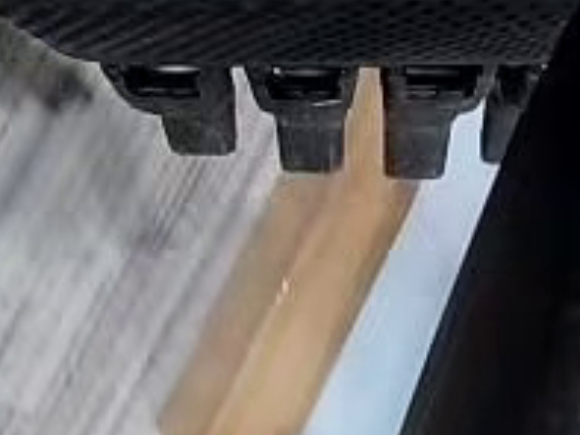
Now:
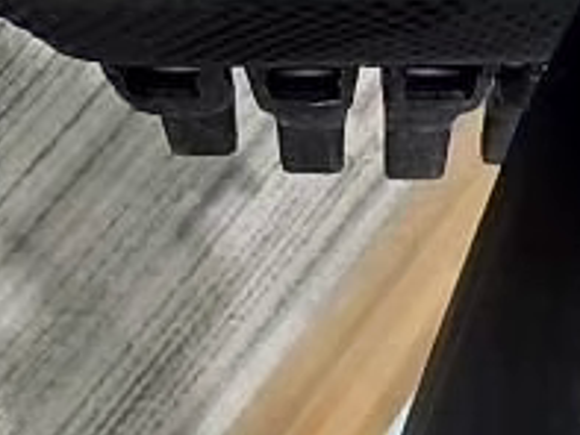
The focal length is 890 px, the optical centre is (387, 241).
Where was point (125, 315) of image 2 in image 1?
hidden
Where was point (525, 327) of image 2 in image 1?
on the gripper
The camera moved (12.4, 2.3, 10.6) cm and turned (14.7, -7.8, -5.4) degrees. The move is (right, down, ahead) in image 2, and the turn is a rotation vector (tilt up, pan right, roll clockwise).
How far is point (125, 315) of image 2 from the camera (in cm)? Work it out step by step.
Same point in image 1: hidden, so can't triangulate
Estimated depth ≈ 57.2 cm
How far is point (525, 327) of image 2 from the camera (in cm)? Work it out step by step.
Same point in image 1: it moves with the camera, so can't triangulate
Estimated depth ≈ 6.5 cm
